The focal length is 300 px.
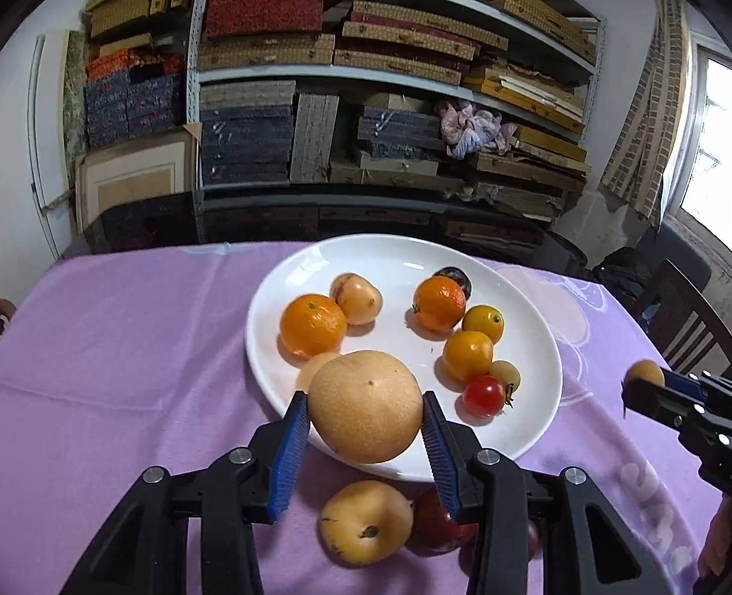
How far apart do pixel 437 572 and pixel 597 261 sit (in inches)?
68.83

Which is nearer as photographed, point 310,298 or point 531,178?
point 310,298

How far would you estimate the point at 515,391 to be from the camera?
20.6 cm

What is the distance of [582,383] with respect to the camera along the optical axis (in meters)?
0.243

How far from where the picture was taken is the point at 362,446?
98 mm

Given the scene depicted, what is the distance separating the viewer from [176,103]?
2.994 ft

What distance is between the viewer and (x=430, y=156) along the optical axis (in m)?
1.241

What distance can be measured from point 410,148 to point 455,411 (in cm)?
125.2

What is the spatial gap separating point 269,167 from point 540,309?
120.4cm

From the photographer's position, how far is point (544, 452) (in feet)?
0.610

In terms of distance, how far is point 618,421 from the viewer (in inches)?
8.27

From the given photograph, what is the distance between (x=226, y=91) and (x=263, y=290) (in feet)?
3.915

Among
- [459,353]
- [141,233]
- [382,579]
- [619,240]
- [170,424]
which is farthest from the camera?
[619,240]

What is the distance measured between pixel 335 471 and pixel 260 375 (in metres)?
0.076

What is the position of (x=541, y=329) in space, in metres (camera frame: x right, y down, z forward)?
(0.165, 0.027, 0.251)

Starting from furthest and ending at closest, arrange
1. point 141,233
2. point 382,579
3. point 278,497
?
point 141,233, point 382,579, point 278,497

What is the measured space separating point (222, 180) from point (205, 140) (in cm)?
20.6

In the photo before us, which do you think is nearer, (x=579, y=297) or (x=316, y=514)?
(x=316, y=514)

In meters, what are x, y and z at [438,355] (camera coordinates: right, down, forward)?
(0.061, 0.048, 0.246)

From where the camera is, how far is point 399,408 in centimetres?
10.0

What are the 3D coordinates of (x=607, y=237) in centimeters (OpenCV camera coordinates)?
(128.3, -35.2, 121.8)

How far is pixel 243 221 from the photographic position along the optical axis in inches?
16.51
